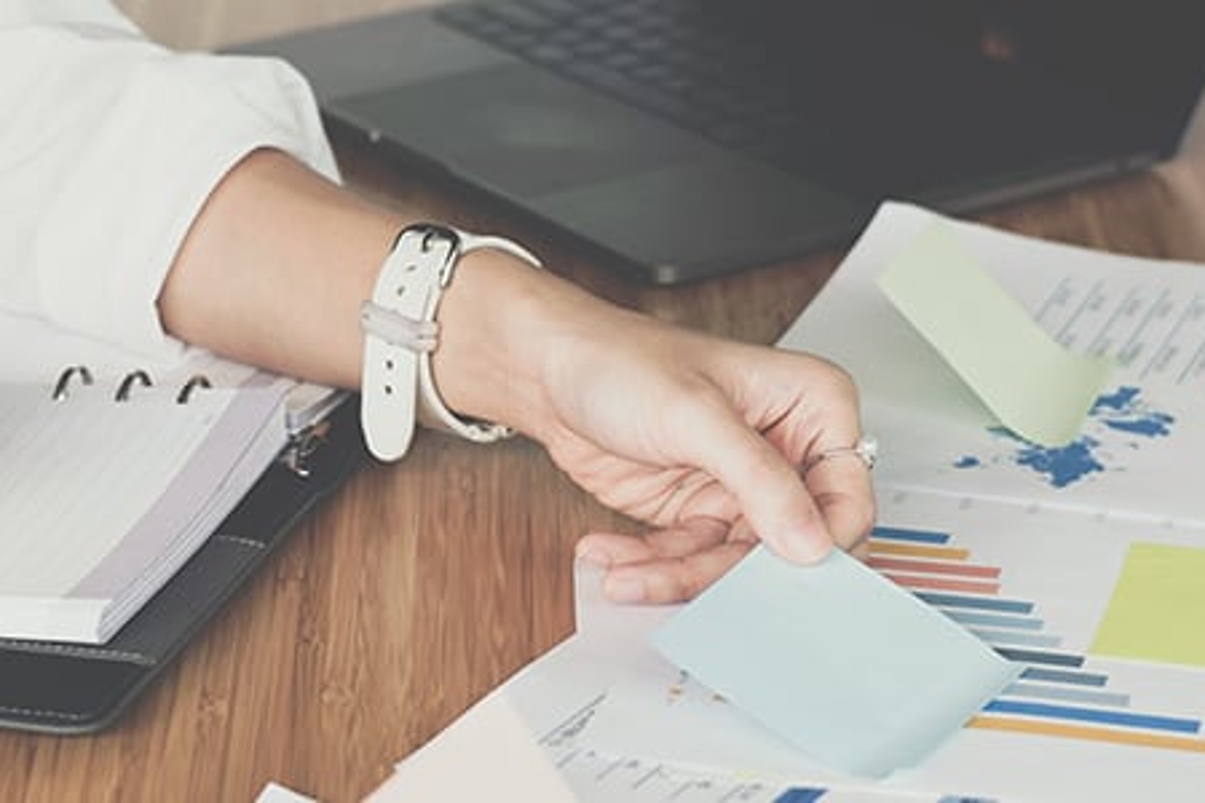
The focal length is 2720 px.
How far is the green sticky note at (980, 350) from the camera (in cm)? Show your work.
Opposite edges: (891, 255), (1088, 419)
True span ≈ 10.0 cm
Span in the image = √((1088 - 891)² + (419 - 255)²) = 256 px
Depth = focal length · true span / span in the image = 2720 · 10.0 / 256 = 106.2 cm
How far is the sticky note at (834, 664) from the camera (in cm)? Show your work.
Opposite edges: (719, 578), (952, 737)
True span ≈ 8.9 cm
Span in the image = √((952 - 719)² + (737 - 578)²) = 282 px
Depth = focal length · true span / span in the image = 2720 · 8.9 / 282 = 85.8 cm
